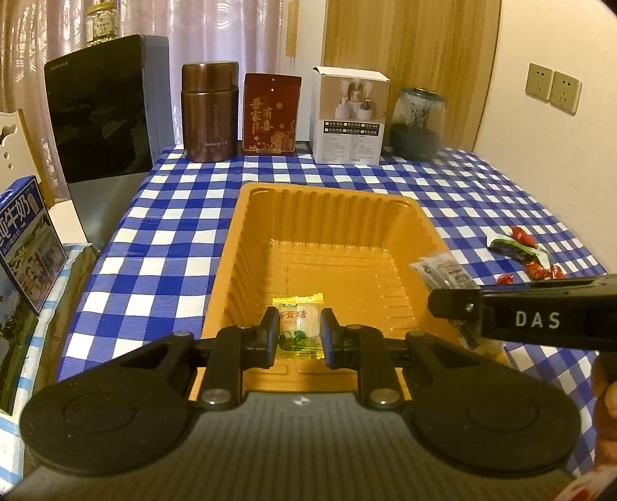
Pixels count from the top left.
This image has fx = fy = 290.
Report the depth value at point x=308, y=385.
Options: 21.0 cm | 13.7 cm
21.0 cm
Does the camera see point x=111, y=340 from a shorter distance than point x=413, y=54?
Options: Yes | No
Yes
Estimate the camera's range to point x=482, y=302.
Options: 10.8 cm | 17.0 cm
10.8 cm
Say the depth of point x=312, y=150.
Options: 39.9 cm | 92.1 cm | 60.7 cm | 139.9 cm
60.7 cm
